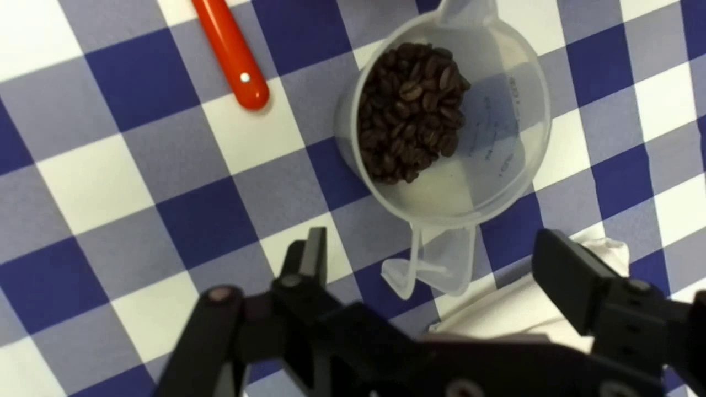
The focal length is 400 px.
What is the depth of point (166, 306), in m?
0.234
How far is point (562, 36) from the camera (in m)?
0.253
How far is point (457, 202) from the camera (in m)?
0.234
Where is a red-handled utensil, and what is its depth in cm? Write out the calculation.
Pixel: (234, 61)
Opposite edges: (217, 59), (247, 44)
Apparent span = sqrt((247 - 217)^2 + (59 - 44)^2) = 34 px
Physical span: about 1.8 cm
Depth = focal length * physical span / apparent span = 400 * 1.8 / 34 = 21.2 cm
